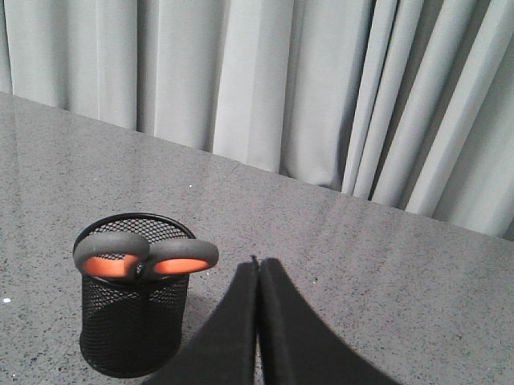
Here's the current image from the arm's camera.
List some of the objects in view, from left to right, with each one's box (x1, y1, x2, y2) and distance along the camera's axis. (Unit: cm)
- white curtain: [0, 0, 514, 239], 60.9 cm
- gray orange scissors: [73, 232, 218, 283], 23.5 cm
- black mesh cup: [74, 213, 195, 378], 27.9 cm

